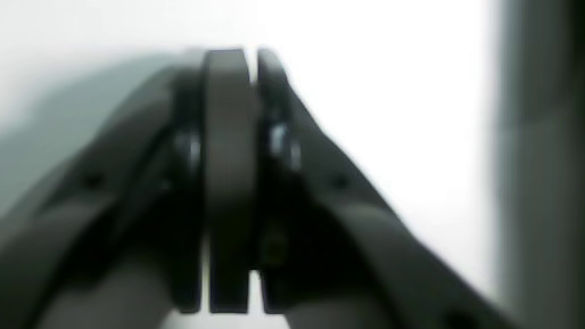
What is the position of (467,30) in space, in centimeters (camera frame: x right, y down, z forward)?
(3.7, -2.9, 13.6)

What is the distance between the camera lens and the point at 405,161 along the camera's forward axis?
13.7 centimetres

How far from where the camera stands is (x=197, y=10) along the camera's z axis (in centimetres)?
12.0

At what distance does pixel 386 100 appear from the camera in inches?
5.26

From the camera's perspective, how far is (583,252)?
150 mm

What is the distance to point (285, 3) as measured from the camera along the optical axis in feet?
0.409

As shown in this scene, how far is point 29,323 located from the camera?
60 mm

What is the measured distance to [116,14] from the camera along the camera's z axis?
0.116 meters

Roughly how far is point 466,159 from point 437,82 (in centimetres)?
1.8

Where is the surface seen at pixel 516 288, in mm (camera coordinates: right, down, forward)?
(49, 27, 148)

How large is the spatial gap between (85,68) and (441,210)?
3.20 inches

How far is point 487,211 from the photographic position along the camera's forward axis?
0.144 metres

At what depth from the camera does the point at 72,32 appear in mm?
114

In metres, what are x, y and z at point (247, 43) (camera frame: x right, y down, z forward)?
(-0.009, -0.025, 0.124)

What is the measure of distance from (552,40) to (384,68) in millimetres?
39
